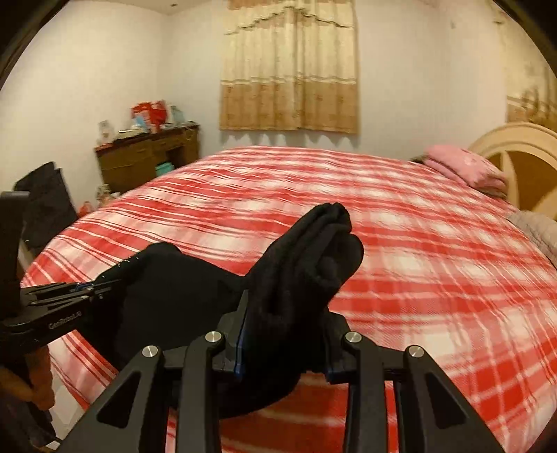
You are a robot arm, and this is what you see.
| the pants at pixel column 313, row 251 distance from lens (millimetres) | 121 |
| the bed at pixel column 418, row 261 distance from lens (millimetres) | 320 |
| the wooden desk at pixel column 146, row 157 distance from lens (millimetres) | 1517 |
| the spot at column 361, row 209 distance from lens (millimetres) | 494 |
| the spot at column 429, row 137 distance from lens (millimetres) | 1660 |
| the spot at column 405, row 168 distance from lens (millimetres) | 1005 |
